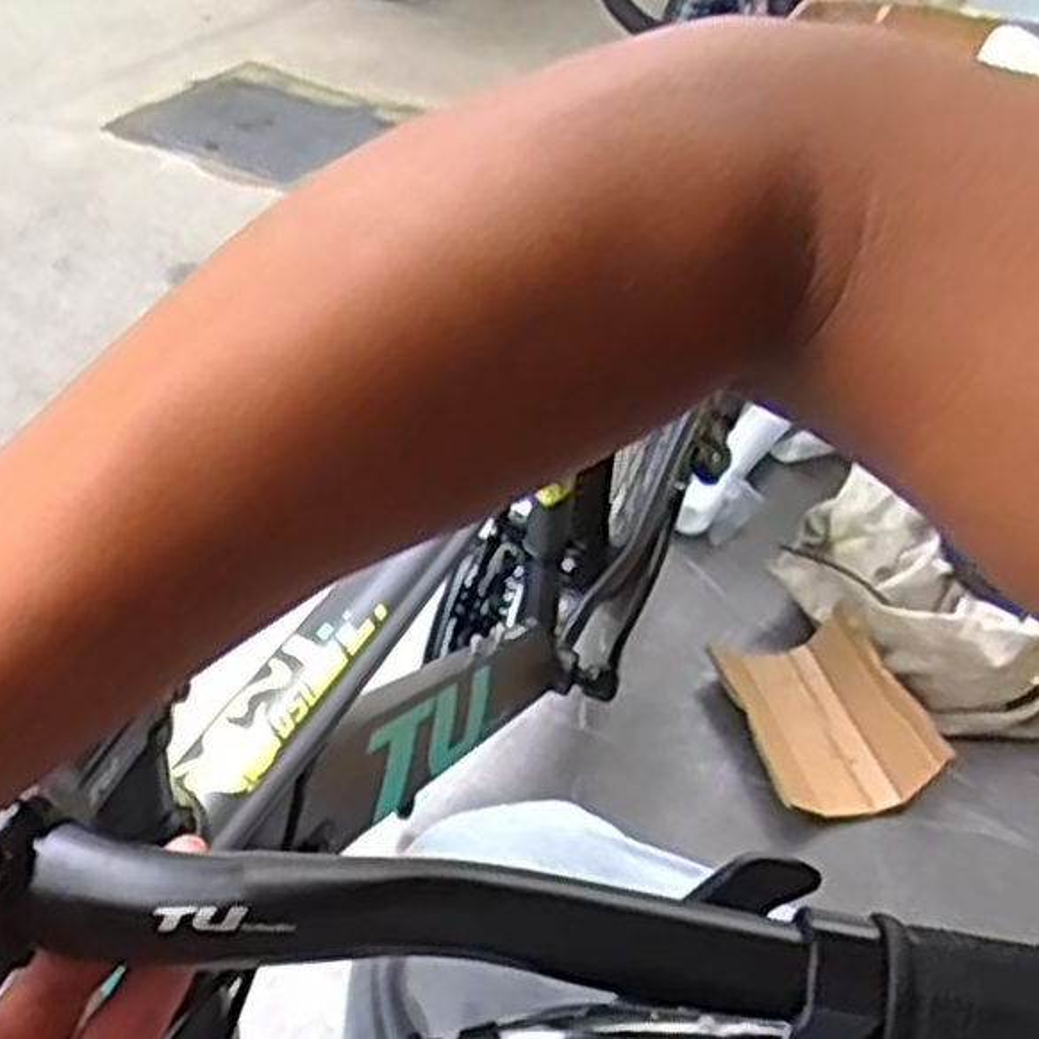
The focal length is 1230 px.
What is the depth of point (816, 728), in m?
1.181
